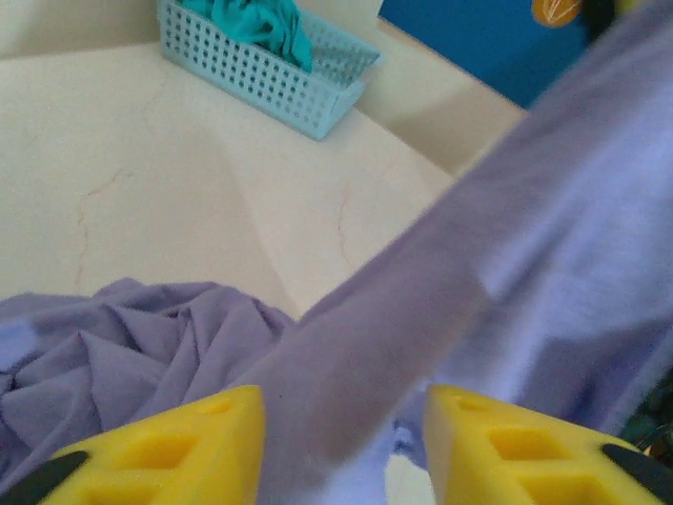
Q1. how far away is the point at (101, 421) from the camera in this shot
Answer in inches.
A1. 8.8 in.

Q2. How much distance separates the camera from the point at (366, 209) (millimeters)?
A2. Close to 531 mm.

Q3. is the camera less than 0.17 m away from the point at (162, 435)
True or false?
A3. true

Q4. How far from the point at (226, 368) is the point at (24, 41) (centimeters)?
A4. Estimated: 50.6 cm.

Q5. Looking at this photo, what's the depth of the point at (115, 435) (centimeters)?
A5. The depth is 6.9 cm.

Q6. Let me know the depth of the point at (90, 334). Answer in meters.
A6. The camera is 0.245 m from the point at (90, 334).

